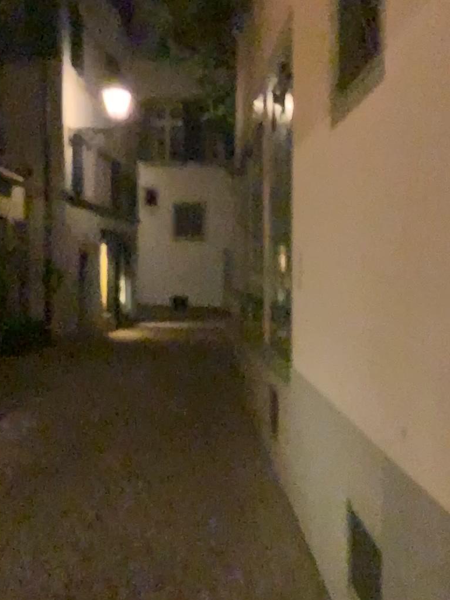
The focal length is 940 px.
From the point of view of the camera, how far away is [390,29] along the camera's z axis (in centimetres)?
287

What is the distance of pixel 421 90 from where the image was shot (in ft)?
8.30

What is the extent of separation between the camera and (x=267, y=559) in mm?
4772

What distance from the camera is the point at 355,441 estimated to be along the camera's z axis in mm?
3464

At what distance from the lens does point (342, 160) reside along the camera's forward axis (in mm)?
3997

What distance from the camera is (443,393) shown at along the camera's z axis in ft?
7.57

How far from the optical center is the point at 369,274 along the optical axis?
3.23m

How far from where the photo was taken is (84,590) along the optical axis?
14.4 feet

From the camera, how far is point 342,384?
12.4 ft
